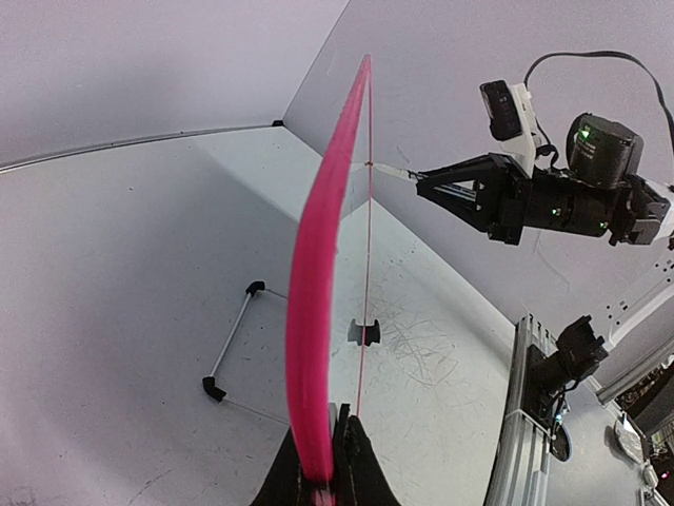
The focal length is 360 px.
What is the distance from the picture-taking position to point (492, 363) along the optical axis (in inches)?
21.63

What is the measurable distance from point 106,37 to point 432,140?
0.621 m

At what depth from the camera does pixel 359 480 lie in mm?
61

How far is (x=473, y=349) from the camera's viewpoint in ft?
1.806

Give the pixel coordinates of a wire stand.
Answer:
[231, 336]

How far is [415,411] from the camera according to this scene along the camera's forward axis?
398 millimetres

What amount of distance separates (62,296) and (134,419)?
0.458 feet

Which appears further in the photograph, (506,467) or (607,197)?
(506,467)

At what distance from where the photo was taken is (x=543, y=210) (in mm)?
298

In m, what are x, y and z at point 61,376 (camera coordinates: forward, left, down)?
(0.231, 0.224, 0.109)

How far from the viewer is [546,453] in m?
0.420

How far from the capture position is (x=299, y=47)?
2.293ft

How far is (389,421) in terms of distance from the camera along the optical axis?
37.0 centimetres

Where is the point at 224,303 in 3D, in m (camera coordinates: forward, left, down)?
(0.383, 0.114, 0.062)

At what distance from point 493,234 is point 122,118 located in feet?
1.804

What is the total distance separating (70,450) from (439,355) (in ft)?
1.553

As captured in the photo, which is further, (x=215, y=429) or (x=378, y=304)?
(x=378, y=304)

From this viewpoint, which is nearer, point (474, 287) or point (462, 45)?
point (462, 45)
